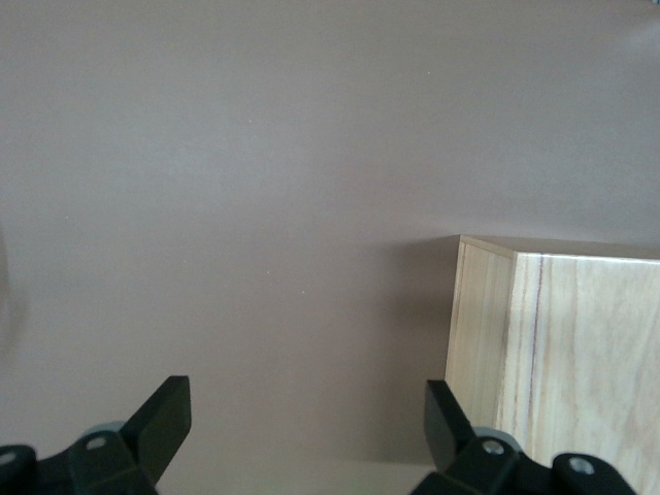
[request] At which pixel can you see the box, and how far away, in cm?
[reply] column 556, row 350, 45.2 cm
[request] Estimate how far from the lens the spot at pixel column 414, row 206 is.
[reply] approximately 64.5 cm
